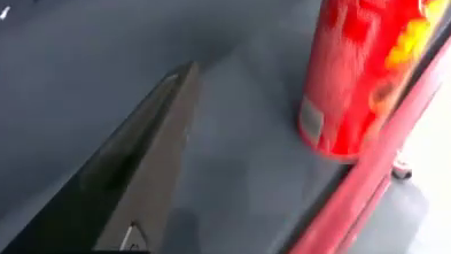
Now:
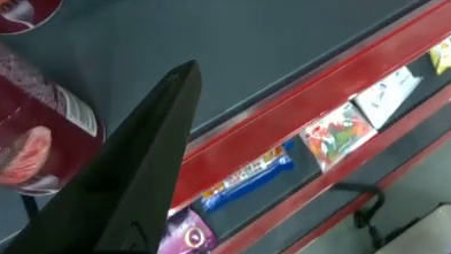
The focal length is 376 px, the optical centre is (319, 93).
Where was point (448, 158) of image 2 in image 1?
[368, 240]
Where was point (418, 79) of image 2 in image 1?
hidden
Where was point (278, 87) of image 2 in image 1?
out of view
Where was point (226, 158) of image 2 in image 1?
out of view
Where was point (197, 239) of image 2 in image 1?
out of view
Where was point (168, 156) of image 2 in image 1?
on the gripper
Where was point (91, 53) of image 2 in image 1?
out of view
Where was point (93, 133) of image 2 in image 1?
out of view
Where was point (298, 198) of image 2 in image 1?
out of view
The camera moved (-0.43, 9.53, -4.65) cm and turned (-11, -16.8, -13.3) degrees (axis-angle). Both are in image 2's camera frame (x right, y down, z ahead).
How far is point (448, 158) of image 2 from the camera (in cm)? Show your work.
Match in image 1: (368, 240)
Lens distortion: small
With the camera's turn undone = (368, 240) rotated by (11, 16.8, 13.3) degrees = (452, 189)
Disparity in y = 189 − 158 = 31 px
Pixels from centre = 189 − 93 = 96 px
Depth = (focal length × move down − pixels from centre × move ahead) ÷ disparity = (376 × 9.53 − 96 × (-4.65)) ÷ 31 = (3583.28 − (-446.4)) ÷ 31 = 4029.68 ÷ 31 = 130.0 cm
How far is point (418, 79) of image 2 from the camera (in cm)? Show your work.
Match in image 1: hidden, so can't triangulate
Depth ≈ 74.6 cm
